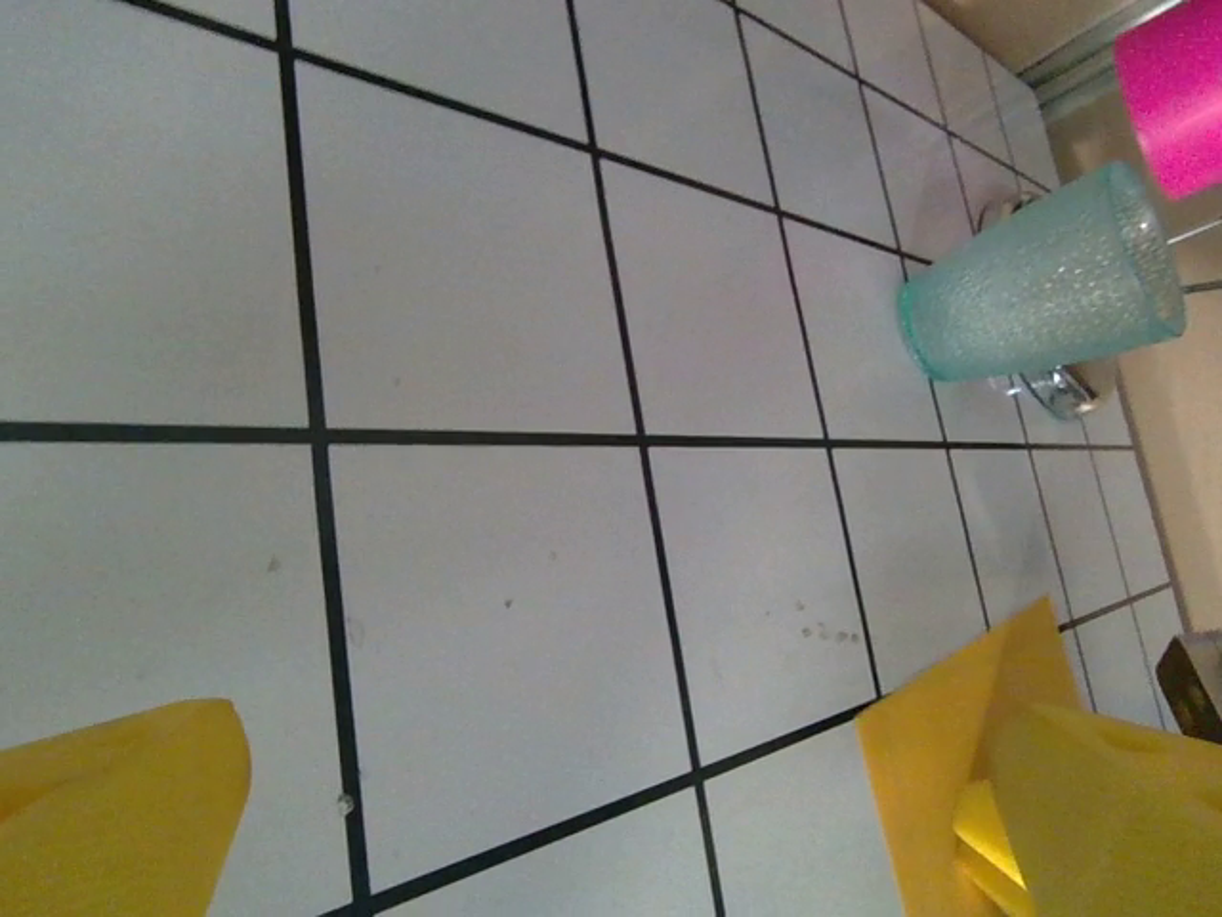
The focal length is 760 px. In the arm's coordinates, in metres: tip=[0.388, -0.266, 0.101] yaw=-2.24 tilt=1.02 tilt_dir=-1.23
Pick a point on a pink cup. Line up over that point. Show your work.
Pink cup: pixel (1169, 62)
Going straight down, the gripper lands at: (339, 735)
Error right in the image ~ 0.289 m
Error up in the image ~ 0.282 m
Image right, in the arm's axes = (cos(yaw), sin(yaw)) = (cos(-2.24), sin(-2.24)) = (-0.620, -0.784)
Image up, in the arm's axes = (-sin(yaw), cos(yaw)) = (0.784, -0.620)
Move = error right * image right + error up * image up = 0.289 * (-0.620, -0.784) + 0.282 * (0.784, -0.620) = (0.042, -0.401) m
Target = tip + move = (0.388, -0.266) + (0.042, -0.401) = (0.430, -0.667) m
Length of the move = sqrt(0.042**2 + (-0.401)**2) = 0.403 m
Lined up already (within 0.02 m)? 0.403 >= 0.02, so no
